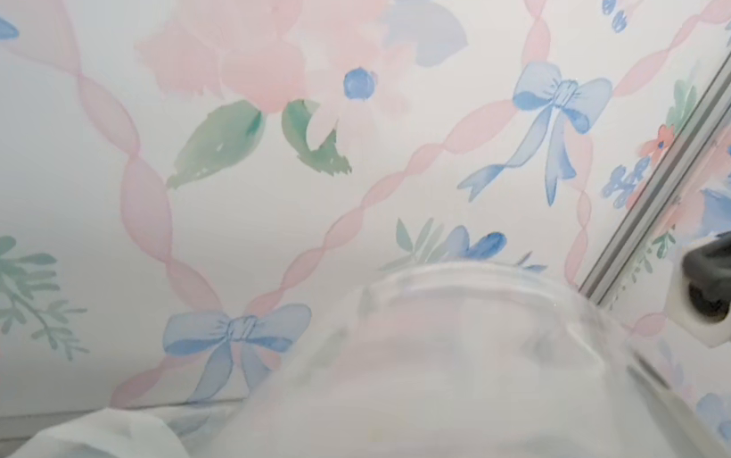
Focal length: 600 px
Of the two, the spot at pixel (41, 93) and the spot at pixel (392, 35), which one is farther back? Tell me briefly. The farther one is the spot at pixel (392, 35).
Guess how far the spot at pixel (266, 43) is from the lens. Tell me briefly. It's about 19.0 inches away.
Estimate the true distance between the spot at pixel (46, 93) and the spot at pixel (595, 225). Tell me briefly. Estimated: 24.5 inches.
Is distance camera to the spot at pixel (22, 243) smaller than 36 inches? Yes
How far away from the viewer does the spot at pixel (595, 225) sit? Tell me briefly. Its depth is about 30.7 inches.
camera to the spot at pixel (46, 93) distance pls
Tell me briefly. That's 17.5 inches.
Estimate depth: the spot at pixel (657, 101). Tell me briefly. That's 27.4 inches.
